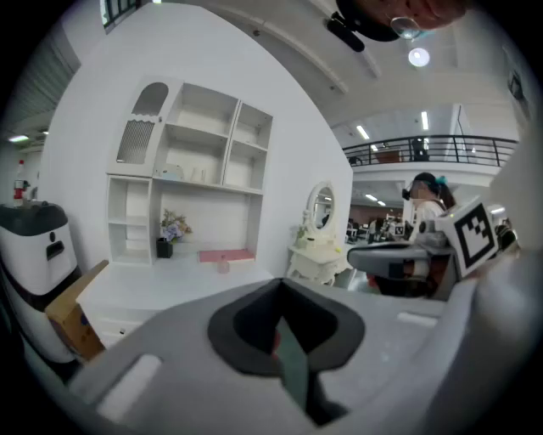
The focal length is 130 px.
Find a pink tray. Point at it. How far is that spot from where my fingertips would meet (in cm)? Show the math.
Where the fingertips would meet: pixel (282, 274), depth: about 11.0 cm
Pink tray: pixel (234, 254), depth: about 94.9 cm
Ahead = object depth - fingertip depth = 94.9 - 11.0 = 83.9 cm
Right of the fingertips: about -31.4 cm
Down from the fingertips: about 24.6 cm
Distance = sqrt(ahead^2 + right^2 + down^2) = sqrt(83.9^2 + (-31.4)^2 + 24.6^2) = 92.9 cm
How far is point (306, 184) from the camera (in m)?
1.31
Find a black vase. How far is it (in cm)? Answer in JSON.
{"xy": [165, 248], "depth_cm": 67.8}
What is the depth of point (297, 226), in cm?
134.2
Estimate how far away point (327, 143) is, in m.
1.43
